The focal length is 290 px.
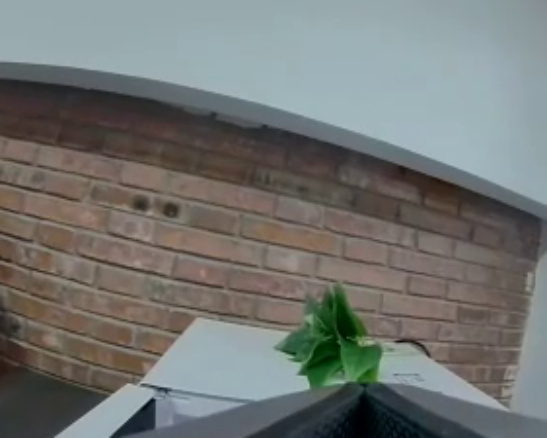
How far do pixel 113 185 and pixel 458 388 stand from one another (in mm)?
784

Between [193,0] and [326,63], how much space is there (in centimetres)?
32.4

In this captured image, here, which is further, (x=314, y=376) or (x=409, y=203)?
(x=409, y=203)

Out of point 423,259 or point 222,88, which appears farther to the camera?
point 423,259

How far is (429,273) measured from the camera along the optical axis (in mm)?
676

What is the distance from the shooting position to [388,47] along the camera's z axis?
0.59m

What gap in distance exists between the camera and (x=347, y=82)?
0.58 meters

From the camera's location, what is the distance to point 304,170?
696 mm

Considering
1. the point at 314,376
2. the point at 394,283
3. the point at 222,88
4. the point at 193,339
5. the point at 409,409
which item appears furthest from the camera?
the point at 394,283

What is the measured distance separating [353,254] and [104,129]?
2.184ft

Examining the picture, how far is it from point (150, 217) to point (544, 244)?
3.697ft

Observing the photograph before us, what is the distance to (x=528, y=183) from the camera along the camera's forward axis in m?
0.57

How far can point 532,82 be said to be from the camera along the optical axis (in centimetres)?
60.5

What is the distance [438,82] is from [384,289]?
52.4 centimetres

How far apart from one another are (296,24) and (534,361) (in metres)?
1.13

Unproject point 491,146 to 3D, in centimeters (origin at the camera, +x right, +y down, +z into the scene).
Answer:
(51.4, -19.1, 57.6)

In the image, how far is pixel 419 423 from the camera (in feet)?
0.21

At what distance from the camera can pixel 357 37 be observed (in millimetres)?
590

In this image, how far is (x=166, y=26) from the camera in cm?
58.0

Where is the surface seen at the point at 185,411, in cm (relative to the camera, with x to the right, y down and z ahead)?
(-9.8, 18.8, 26.8)

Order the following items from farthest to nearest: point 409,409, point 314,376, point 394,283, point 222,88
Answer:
point 394,283, point 222,88, point 314,376, point 409,409

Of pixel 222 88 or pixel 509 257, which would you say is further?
pixel 509 257

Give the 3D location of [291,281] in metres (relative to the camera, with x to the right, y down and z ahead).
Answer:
(0.037, 0.142, 0.667)
